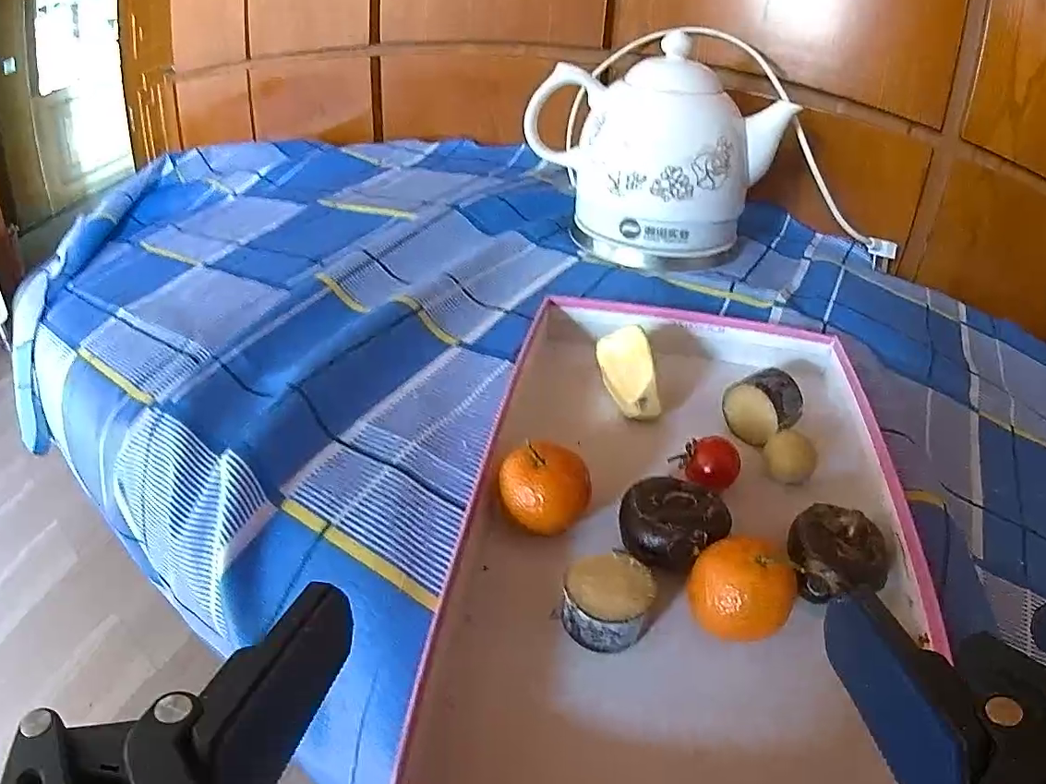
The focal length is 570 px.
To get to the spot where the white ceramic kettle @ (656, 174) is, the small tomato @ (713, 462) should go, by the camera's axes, 0 centimetres to the left, 21 centimetres up and 15 centimetres forward.
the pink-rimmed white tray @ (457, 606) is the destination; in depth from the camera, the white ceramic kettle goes closer
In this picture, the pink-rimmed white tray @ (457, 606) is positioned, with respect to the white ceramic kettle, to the left.
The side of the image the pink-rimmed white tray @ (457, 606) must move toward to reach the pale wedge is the right.
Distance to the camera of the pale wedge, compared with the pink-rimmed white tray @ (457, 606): farther.
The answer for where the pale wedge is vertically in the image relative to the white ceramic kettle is down.
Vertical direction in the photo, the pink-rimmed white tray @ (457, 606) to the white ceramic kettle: up.
